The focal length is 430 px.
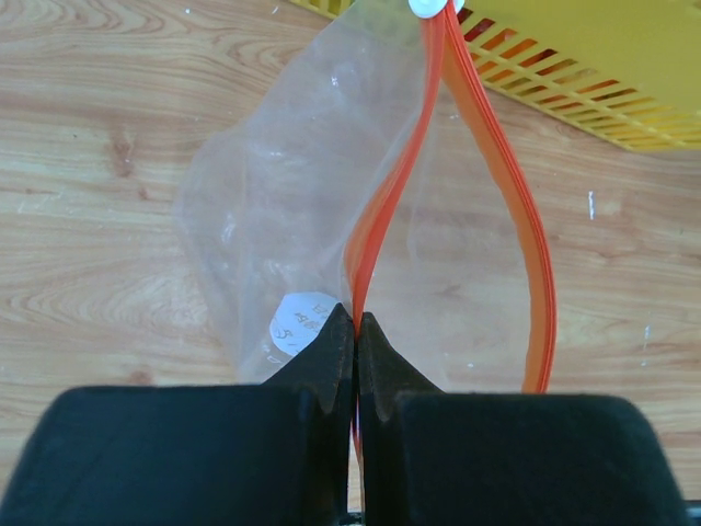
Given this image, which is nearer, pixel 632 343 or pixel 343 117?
pixel 343 117

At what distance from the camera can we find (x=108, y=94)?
31.0 centimetres

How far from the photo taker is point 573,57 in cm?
26.0

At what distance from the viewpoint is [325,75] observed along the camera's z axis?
0.32 metres

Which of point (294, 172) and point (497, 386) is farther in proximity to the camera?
point (497, 386)

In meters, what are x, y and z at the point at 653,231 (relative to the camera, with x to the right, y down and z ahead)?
(0.289, -0.034, 0.414)

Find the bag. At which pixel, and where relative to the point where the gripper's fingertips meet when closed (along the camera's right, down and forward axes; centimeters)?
(275, 209), offset (-6.4, -6.3, 18.8)

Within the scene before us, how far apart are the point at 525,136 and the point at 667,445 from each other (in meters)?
0.35

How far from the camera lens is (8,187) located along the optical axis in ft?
0.99

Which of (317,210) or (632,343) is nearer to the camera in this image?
(317,210)

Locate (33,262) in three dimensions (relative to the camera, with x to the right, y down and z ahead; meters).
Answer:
(-0.237, -0.003, 0.310)

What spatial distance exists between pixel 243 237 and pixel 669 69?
29.6cm

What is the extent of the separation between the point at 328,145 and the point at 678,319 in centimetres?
39.1

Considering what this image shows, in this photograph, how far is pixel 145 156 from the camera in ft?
1.04

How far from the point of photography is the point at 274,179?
13.17 inches

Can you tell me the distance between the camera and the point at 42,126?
11.92 inches

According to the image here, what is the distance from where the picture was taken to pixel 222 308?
339 mm

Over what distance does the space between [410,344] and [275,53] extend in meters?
0.26
